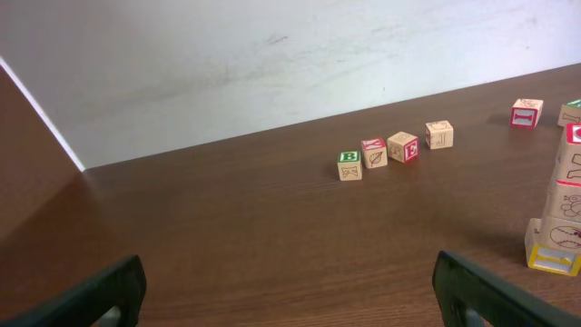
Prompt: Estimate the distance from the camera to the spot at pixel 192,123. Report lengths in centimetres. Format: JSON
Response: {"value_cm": 62.2}

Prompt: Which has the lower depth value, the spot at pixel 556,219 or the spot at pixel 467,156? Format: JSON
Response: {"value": "spot at pixel 556,219"}

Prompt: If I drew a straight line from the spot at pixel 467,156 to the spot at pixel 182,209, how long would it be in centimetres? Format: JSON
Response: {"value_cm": 41.6}

